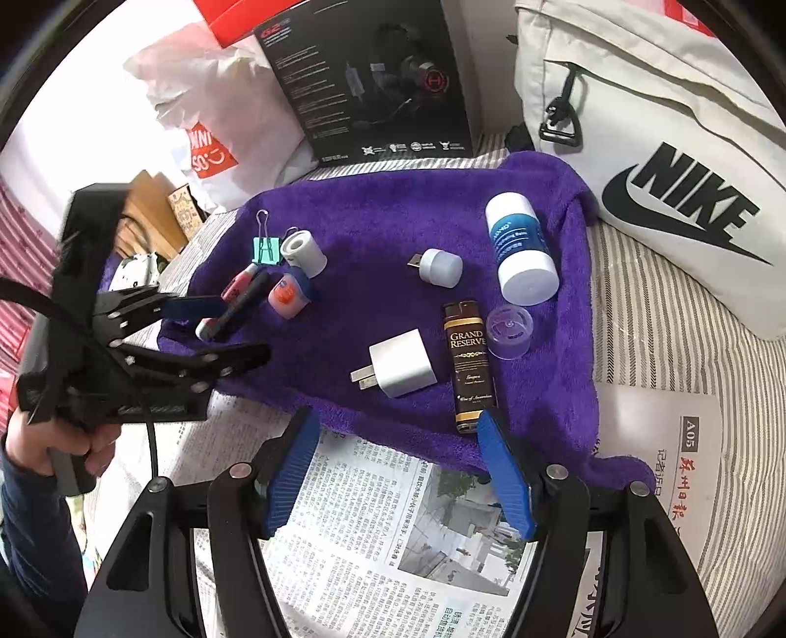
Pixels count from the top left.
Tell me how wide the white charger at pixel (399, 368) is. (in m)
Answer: 0.031 m
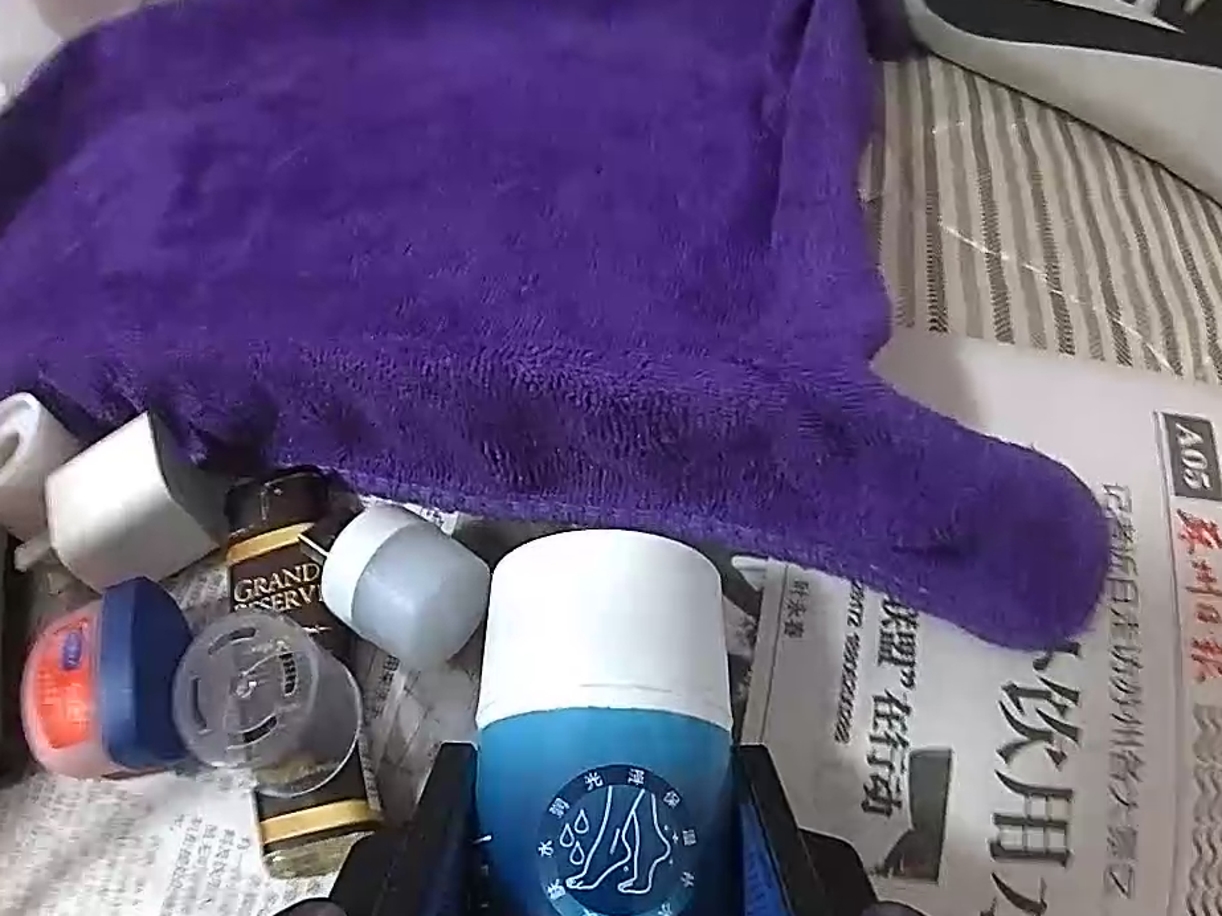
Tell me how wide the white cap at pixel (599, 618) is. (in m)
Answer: 0.032 m
